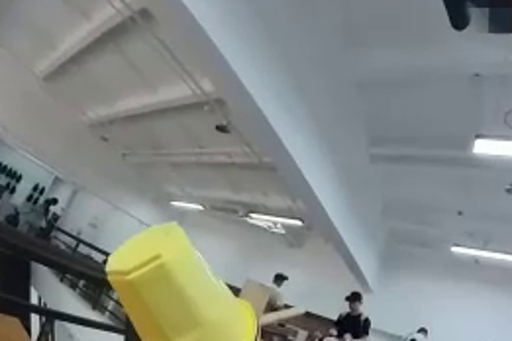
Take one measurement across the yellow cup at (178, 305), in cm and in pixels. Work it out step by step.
Physical size ~ 5.1 cm
Edge pixels: (142, 338), (212, 275)
Apparent size = sqrt((212 - 142)**2 + (338 - 275)**2) = 94 px
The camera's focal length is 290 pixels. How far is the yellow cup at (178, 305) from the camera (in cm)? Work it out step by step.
Distance from the camera = focal length * physical size / apparent size = 290 * 5.1 / 94 = 15.7 cm
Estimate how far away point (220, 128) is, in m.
3.58
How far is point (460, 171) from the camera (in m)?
3.15
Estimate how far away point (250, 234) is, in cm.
691.7
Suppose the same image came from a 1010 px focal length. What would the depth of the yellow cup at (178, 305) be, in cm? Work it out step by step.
Distance from the camera = focal length * physical size / apparent size = 1010 * 5.1 / 94 = 54.8 cm
